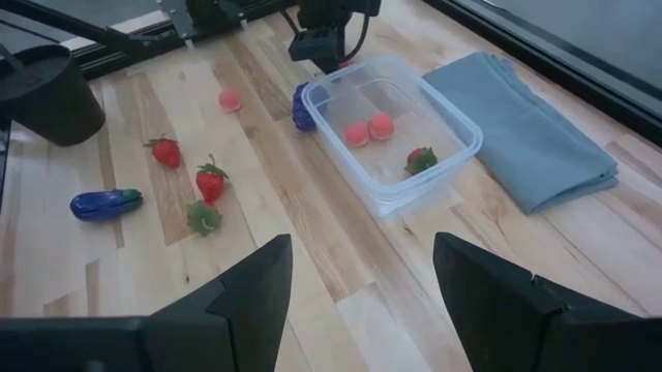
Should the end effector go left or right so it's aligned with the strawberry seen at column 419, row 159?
right
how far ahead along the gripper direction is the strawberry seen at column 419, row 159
approx. 256 mm
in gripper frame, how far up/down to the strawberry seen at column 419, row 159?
43 mm down
